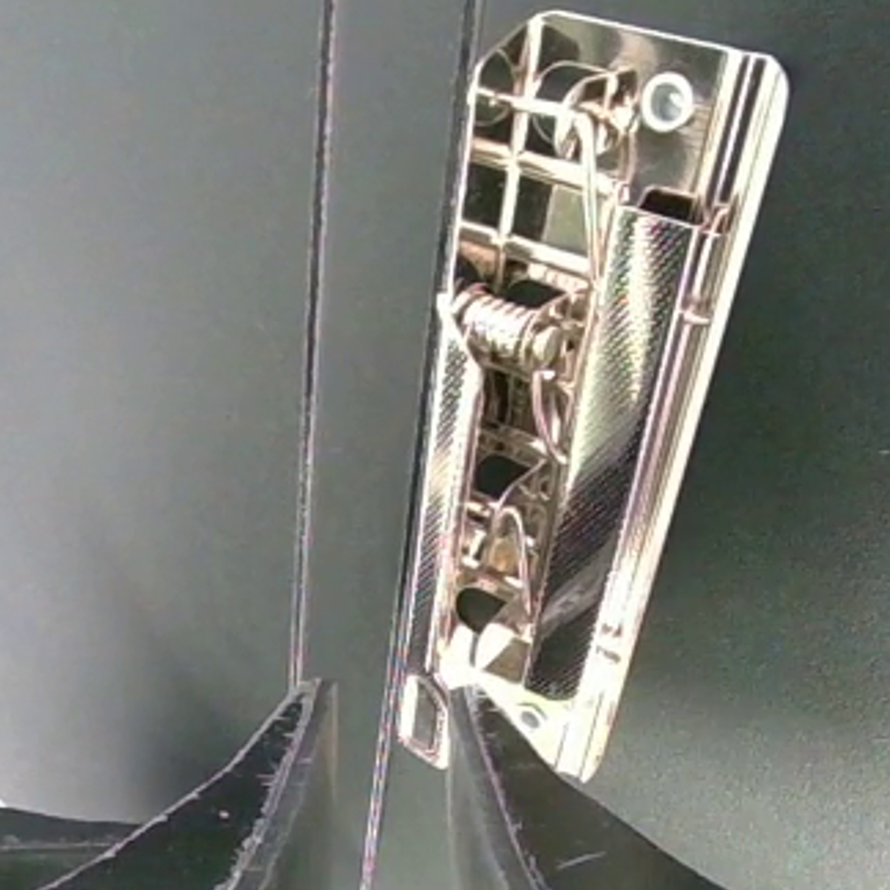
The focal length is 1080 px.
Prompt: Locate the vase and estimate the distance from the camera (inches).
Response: Not in view

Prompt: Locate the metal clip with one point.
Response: 594,377

